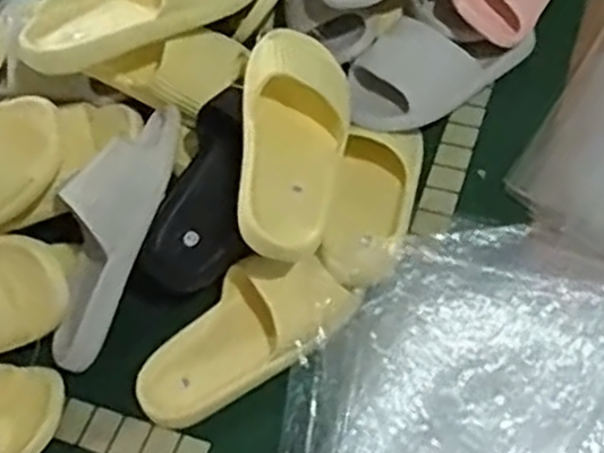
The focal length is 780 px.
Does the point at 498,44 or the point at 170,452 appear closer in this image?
the point at 170,452

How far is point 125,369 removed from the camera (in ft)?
2.446

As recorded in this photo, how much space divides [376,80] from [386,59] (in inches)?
1.01

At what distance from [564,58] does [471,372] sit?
400 mm

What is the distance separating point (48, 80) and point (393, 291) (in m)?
0.408

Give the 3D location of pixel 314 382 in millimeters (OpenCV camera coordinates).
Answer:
(13, 140, 707)

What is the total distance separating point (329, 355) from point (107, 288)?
0.212 meters

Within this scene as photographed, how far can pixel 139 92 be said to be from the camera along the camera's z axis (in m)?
0.791

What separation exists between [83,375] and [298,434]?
216 millimetres

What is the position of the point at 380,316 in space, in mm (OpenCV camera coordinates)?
(73, 83, 719)

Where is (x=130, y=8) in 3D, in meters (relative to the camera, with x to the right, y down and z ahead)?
(-0.167, -0.215, 0.775)

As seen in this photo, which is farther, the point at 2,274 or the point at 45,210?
the point at 45,210

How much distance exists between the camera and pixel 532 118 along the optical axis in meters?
0.834

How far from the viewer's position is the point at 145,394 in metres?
0.741

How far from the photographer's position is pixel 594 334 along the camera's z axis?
2.292ft

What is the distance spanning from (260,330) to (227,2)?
0.326 metres

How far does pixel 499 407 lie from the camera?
67.9 cm

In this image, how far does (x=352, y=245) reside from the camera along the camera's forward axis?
0.749 m

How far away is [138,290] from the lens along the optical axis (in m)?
0.739

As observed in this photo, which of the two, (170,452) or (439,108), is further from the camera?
(439,108)

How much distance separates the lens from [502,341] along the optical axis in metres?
0.705
